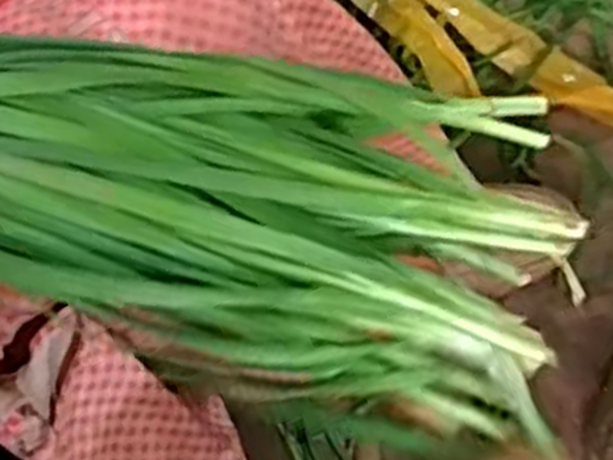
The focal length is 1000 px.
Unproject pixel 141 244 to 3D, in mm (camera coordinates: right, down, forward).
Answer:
(-55, 5, 328)

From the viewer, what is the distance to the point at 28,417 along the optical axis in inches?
15.45

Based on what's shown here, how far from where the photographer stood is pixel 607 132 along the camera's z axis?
0.948 meters

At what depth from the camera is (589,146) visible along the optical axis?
3.113ft

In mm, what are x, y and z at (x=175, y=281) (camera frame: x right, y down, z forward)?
(-44, 17, 330)

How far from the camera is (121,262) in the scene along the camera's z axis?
1.079ft

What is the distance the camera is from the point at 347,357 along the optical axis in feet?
1.092

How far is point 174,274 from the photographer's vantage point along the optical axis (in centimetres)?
32.9

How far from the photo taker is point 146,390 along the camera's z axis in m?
0.515

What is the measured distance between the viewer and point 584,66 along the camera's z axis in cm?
96.1

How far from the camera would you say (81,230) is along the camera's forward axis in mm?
327

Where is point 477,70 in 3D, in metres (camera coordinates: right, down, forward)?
(0.149, -0.143, 0.933)
